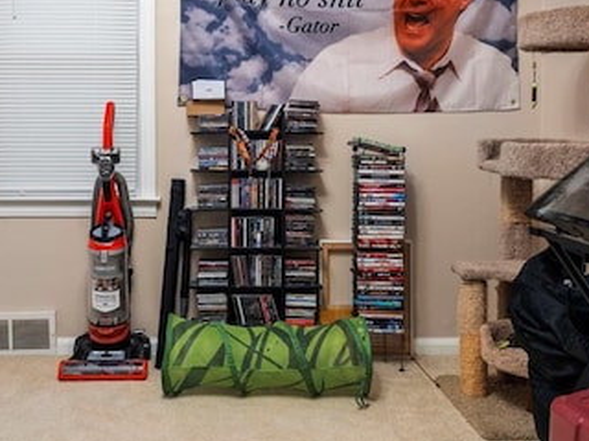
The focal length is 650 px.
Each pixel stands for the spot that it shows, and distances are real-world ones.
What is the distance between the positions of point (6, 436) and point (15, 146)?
139 cm

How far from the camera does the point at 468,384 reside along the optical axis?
9.33 ft

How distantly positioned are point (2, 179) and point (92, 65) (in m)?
0.72

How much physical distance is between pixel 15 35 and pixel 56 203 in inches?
33.4

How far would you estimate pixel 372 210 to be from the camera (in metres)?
3.07

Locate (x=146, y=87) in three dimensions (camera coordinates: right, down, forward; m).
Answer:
(-0.73, -0.66, 3.07)

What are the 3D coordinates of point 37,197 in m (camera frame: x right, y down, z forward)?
(-1.27, -0.11, 3.09)

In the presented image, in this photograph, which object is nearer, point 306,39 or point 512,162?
point 512,162

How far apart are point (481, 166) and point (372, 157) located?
55 cm

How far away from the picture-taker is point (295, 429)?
8.20ft

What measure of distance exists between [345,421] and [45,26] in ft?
7.38

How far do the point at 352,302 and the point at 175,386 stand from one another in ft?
3.29

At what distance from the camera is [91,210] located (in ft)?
10.2

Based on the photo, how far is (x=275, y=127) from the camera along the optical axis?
299 centimetres

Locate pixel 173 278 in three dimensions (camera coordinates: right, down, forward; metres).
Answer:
(-0.57, 0.27, 3.03)

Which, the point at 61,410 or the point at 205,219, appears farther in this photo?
the point at 205,219

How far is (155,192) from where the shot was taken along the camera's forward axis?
314 cm

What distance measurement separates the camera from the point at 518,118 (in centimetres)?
331

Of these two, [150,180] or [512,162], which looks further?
[150,180]

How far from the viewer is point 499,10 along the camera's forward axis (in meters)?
3.22

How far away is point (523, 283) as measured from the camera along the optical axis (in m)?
2.22
